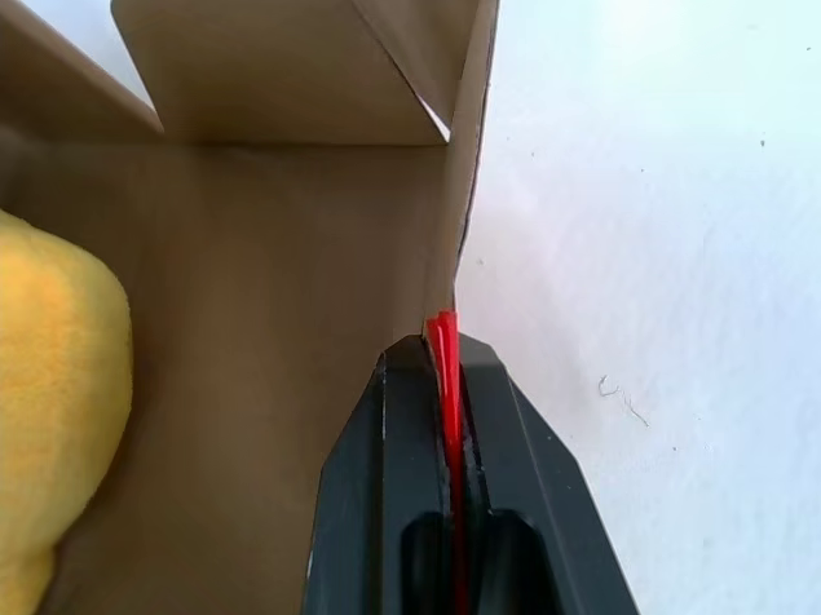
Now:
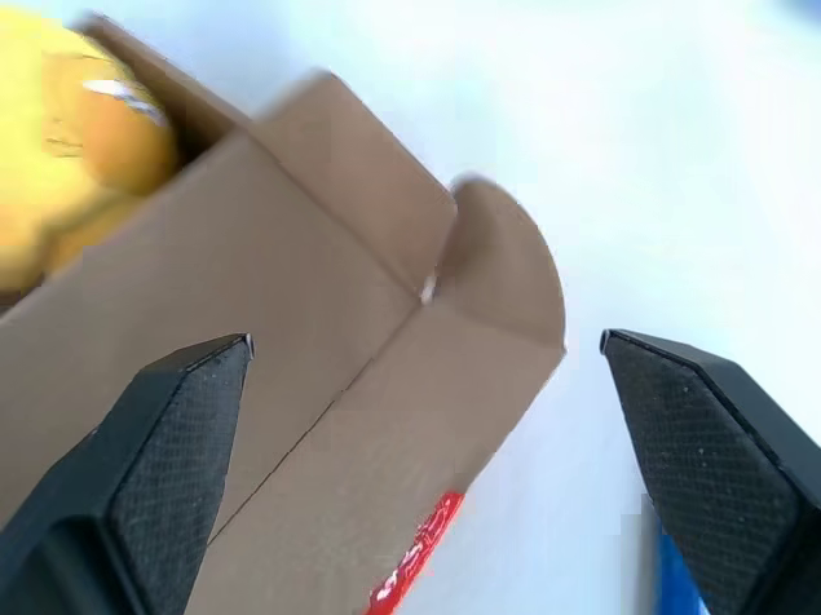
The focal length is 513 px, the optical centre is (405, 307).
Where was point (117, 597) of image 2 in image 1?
on the gripper
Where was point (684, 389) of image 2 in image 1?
on the gripper
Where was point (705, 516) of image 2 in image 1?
on the gripper
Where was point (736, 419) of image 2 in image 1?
on the gripper
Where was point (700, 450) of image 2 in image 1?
on the gripper
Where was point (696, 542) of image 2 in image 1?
on the gripper
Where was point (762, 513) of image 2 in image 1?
on the gripper
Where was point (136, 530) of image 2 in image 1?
on the gripper
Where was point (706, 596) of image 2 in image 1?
on the gripper
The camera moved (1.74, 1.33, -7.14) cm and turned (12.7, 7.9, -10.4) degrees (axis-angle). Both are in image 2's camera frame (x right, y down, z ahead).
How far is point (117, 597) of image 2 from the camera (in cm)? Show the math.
Same point in image 1: it moves with the camera, so can't triangulate
Depth ≈ 5.8 cm
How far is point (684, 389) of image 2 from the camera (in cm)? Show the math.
Same point in image 1: it moves with the camera, so can't triangulate
Depth ≈ 7.5 cm
